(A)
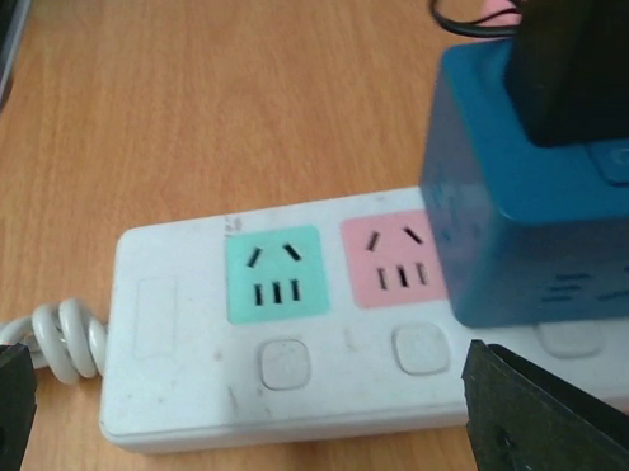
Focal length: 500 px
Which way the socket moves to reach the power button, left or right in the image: right.
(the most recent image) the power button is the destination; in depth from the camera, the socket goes closer
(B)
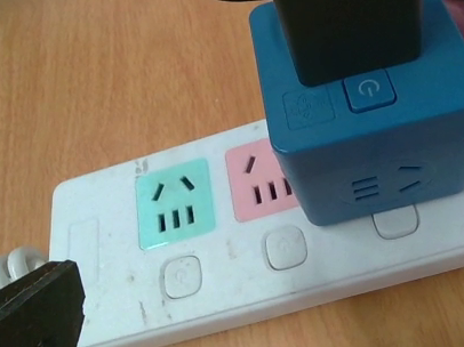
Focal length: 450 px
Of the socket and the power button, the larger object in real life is the socket.
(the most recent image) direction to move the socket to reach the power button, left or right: right
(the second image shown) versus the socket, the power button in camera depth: closer
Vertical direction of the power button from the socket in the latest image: up
